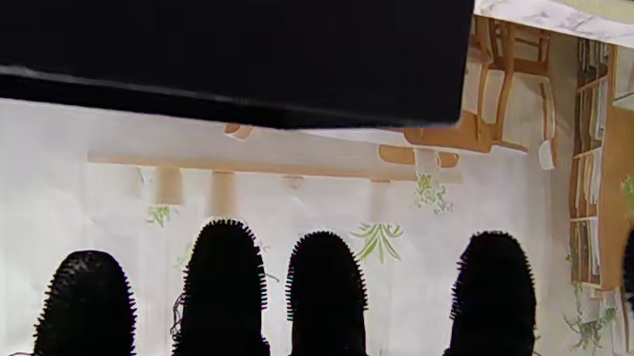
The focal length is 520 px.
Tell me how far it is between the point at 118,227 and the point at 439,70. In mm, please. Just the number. 429
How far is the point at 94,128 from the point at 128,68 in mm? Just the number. 421
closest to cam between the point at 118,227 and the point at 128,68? point at 128,68
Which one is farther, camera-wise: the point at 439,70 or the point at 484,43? point at 484,43
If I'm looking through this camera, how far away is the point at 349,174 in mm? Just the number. 640
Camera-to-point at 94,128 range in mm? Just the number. 504
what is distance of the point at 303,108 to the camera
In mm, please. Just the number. 142
